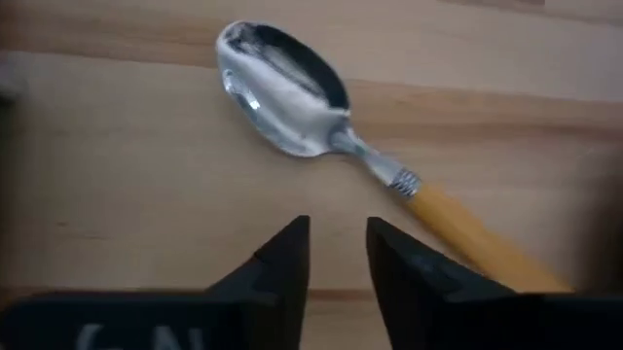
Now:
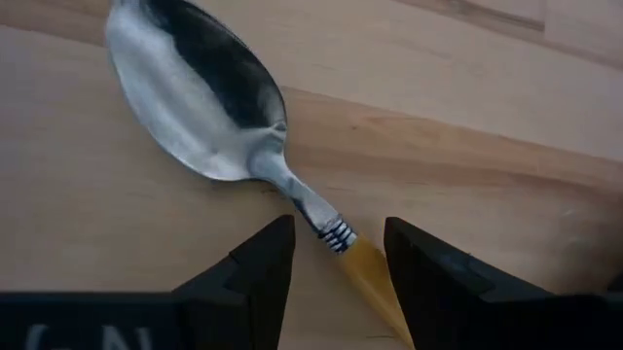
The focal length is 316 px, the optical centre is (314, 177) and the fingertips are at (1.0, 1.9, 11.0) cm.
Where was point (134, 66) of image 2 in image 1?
[240, 79]
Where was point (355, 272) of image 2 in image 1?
[423, 209]
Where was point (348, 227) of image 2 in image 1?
[413, 176]
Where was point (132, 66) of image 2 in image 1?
[239, 79]
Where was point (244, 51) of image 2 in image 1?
[317, 58]
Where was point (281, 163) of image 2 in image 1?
[352, 136]
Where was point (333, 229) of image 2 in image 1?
[401, 180]
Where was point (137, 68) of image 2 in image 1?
[242, 81]
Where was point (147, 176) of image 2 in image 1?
[247, 158]
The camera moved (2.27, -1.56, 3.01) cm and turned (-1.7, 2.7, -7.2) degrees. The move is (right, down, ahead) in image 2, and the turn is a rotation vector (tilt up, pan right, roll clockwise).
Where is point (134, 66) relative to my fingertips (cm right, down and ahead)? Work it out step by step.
Match in image 1: (240, 79)
Lens distortion: small
Corrected for the turn = (240, 79) rotated by (1.7, -2.7, 7.2) degrees = (237, 58)
Parallax in x = 237 - 134 = 103 px
Pixels from centre = 237 - 314 = -77 px
Depth = (focal length · move right - pixels from centre · move ahead) / parallax = (316 · 2.27 - (-77) · 3.01) / 103 = (717.32 - (-231.77)) / 103 = 949.09 / 103 = 9.2 cm
Right of the camera = (x - centre x) · depth / focal length = (134 - 314) · 9.2 / 316 = -5.2 cm
Down from the camera = (y - centre y) · depth / focal length = (66 - 177) · 9.2 / 316 = -3.2 cm
From the fingertips = (right, down, depth) - fingertips = (-5.2, -3.2, 9.2) - (1.0, 1.9, 11.0) = (-6.2, -5.1, -1.8) cm
Between the fingers? no
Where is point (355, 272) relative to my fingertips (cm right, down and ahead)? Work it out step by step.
Match in image 1: (423, 209)
Lens distortion: small
Corrected for the turn = (423, 209) rotated by (1.7, -2.7, 7.2) degrees = (402, 211)
Parallax in y = 211 - 272 = -61 px
Pixels from centre = 211 - 177 = 34 px
Depth = (focal length · move down - pixels from centre · move ahead) / parallax = (316 · (-1.56) - 34 · 3.01) / (-61) = (-492.96 - 102.34) / (-61) = -595.3 / (-61) = 9.8 cm
Right of the camera = (x - centre x) · depth / focal length = (355 - 314) · 9.8 / 316 = 1.3 cm
Down from the camera = (y - centre y) · depth / focal length = (272 - 177) · 9.8 / 316 = 2.9 cm
From the fingertips = (right, down, depth) - fingertips = (1.3, 2.9, 9.8) - (1.0, 1.9, 11.0) = (0.3, 1.0, -1.2) cm
Between the fingers? yes
